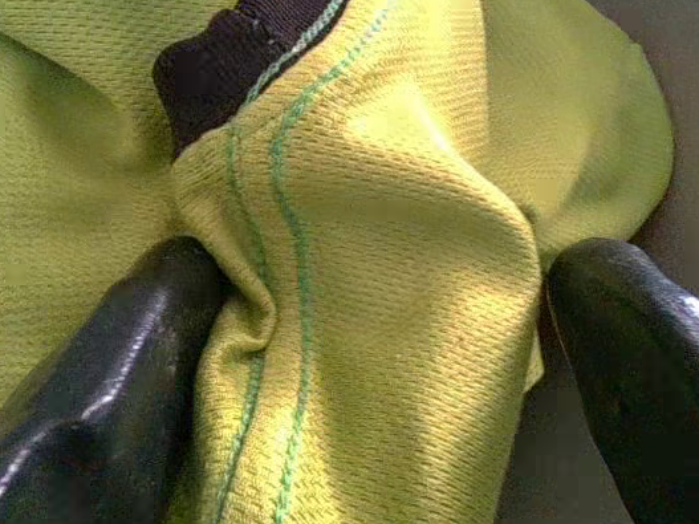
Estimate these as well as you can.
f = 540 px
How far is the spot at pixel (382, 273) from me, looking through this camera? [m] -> Approx. 0.087 metres.
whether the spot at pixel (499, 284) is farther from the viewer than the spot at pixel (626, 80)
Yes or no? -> No.
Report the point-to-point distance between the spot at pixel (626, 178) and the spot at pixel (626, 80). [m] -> Approx. 0.035 metres.
